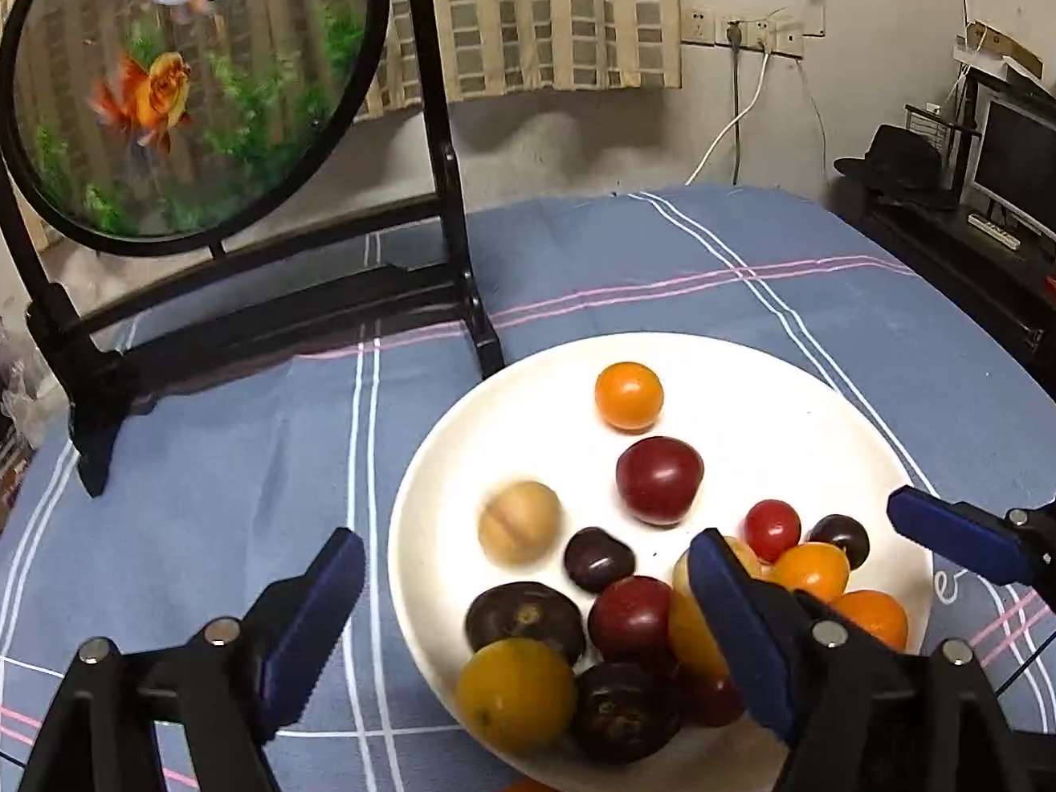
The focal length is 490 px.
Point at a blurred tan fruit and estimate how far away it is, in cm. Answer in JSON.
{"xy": [519, 522], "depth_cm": 20.2}
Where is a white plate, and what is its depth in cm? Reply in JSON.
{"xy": [790, 406], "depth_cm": 25.8}
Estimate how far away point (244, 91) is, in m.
0.228
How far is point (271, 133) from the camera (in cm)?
25.2
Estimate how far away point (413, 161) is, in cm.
87.8
